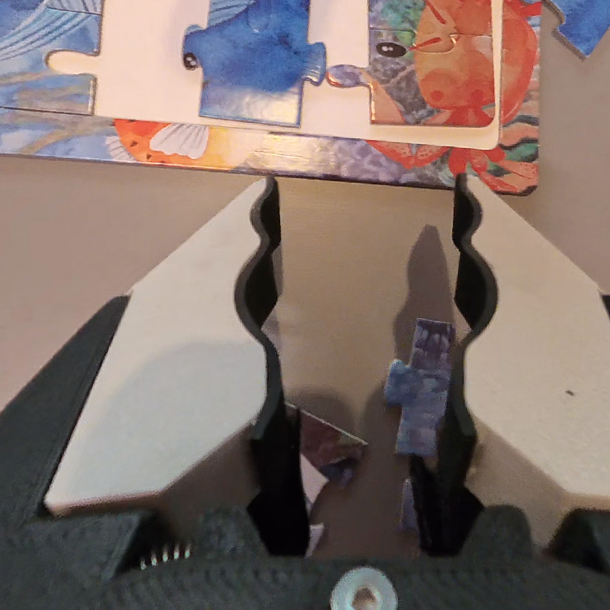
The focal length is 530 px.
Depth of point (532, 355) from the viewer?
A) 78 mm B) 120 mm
A
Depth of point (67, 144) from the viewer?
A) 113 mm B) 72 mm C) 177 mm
C
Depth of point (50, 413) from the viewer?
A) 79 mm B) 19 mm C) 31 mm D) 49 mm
A
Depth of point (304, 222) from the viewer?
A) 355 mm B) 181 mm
B
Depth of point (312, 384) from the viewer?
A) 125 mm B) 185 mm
B
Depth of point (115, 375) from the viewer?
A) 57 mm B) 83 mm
B
